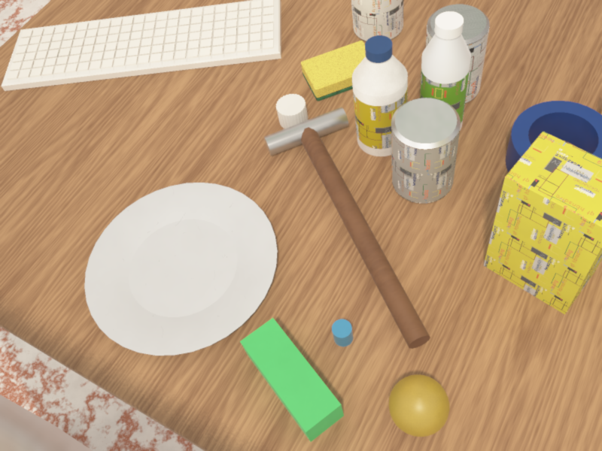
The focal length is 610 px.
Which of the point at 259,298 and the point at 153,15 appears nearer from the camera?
the point at 259,298

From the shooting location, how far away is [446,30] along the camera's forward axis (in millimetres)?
655

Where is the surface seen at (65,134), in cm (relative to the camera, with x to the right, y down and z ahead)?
(-34.0, -13.1, 88.0)

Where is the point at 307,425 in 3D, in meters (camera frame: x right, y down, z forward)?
(0.006, 0.188, 0.573)

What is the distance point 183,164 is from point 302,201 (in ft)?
0.581

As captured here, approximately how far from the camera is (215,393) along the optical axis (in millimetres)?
642

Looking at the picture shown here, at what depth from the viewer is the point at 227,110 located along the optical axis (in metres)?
0.862

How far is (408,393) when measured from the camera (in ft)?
1.838

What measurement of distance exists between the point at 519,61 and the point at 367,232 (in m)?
0.356

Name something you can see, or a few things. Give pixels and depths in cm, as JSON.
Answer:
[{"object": "cap", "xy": [291, 110], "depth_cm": 80.6}, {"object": "block", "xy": [293, 379], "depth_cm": 59.9}, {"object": "sponge", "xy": [332, 70], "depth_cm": 84.2}, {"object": "plate", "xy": [180, 268], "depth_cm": 72.6}]

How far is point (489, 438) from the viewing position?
1.909 ft

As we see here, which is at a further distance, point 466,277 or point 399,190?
point 399,190

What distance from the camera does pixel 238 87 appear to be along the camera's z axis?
88.5 cm

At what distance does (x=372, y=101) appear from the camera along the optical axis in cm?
70.1

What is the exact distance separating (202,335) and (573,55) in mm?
617

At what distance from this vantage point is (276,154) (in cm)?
80.7

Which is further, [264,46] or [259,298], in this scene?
[264,46]

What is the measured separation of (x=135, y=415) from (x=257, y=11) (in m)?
1.044
